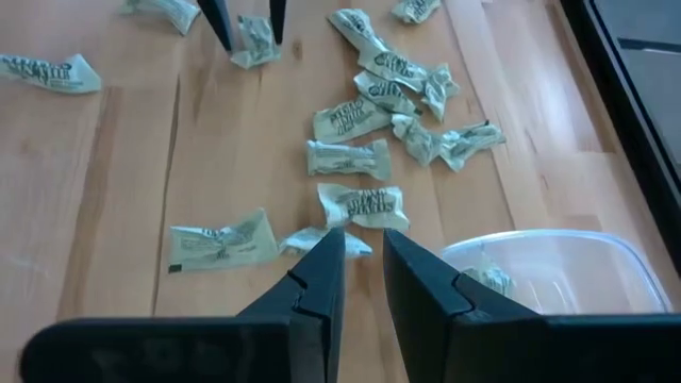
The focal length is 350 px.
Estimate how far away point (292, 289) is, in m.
0.07
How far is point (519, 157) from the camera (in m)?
0.27
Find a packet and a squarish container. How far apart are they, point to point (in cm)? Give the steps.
Packet: at (367, 206), depth ≈ 21.8 cm
Squarish container: at (578, 271), depth ≈ 23.7 cm
Offset across the image ≈ 15.5 cm
Depth offset = 23.7 − 21.8 = 1.9 cm
Total distance = √(offset across the image² + depth offset²) = √(15.5² + 1.9²) = 15.6 cm
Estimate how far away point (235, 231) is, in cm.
19.7
